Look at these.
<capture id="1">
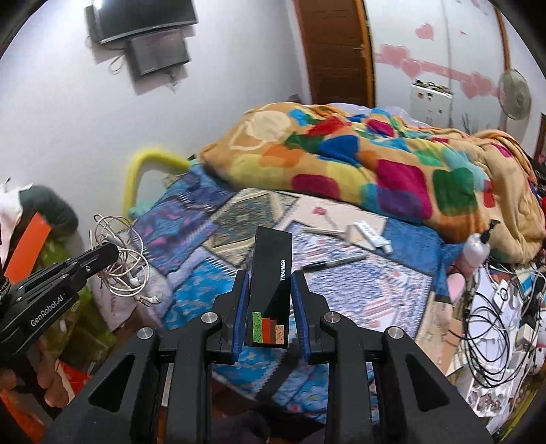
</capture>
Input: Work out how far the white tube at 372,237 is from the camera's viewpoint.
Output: Close to 0.389 m.
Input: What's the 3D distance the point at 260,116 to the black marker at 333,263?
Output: Just about 0.664 m.
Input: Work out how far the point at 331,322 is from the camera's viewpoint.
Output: Around 0.069 m.
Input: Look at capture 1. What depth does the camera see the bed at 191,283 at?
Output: About 0.404 m.
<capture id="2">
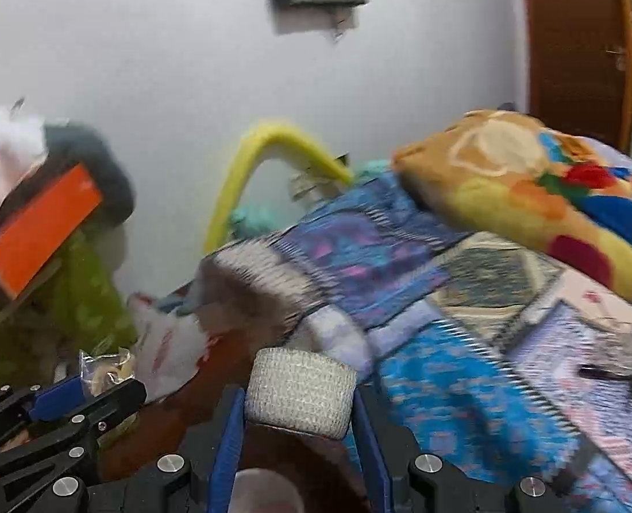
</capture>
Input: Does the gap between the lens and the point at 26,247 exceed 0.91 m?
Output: no
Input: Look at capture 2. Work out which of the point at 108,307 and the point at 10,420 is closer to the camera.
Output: Pretty sure it's the point at 10,420.
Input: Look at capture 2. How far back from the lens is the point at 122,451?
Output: The point at 122,451 sits about 0.781 m away.
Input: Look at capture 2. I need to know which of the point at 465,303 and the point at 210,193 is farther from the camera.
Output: The point at 210,193 is the farther one.
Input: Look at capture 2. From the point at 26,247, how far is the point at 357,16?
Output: That's roughly 1.452 m.
